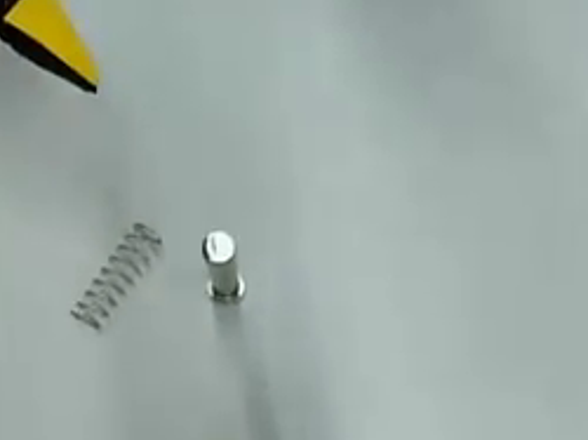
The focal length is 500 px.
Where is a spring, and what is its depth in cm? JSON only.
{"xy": [137, 248], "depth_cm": 22.4}
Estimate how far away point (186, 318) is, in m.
0.216
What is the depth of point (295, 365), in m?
0.212
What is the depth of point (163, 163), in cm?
23.5
